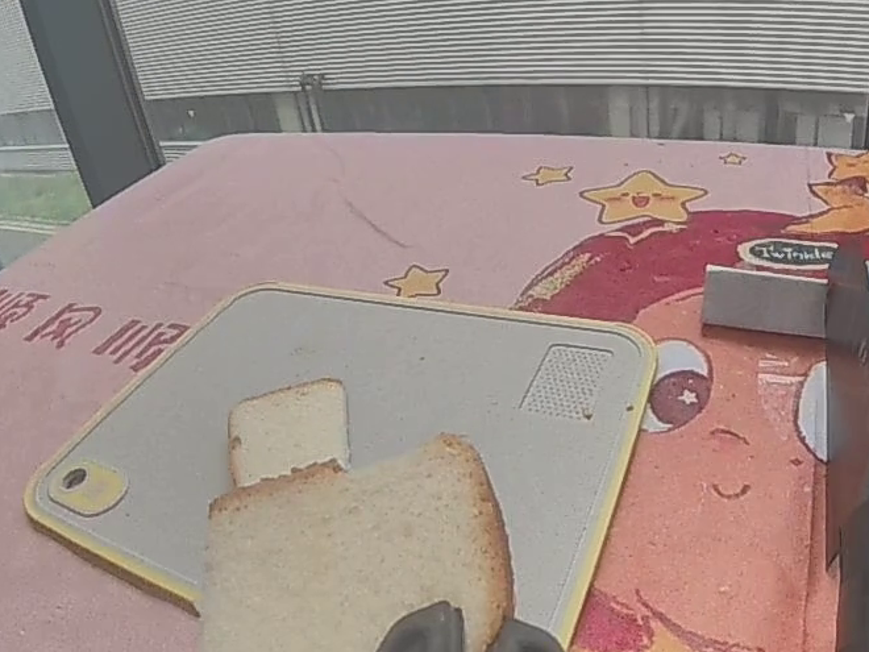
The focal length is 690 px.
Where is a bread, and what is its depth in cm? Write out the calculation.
Pixel: (283, 431)
Edge pixels: (227, 442), (345, 421)
Apparent size = √((345 − 227)² + (442 − 421)²) = 120 px
Real size ≈ 5.2 cm
Depth = focal length × real size / apparent size = 690 × 5.2 / 120 = 29.9 cm
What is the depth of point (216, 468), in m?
0.283
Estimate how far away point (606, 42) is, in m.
0.950
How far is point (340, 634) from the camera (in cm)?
9.0
